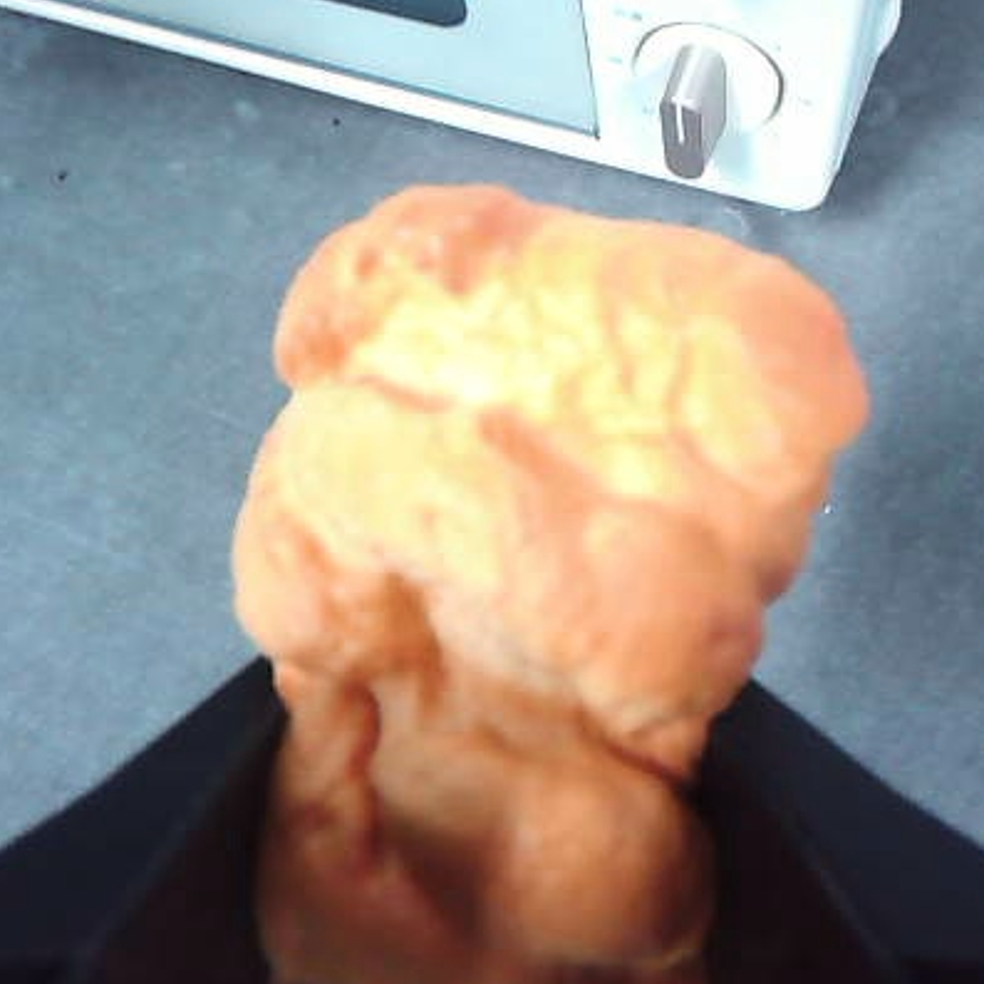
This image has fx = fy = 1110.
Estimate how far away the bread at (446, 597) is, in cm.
8.8
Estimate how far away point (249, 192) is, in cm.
38.5
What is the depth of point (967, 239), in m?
0.33
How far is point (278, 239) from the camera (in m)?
0.38
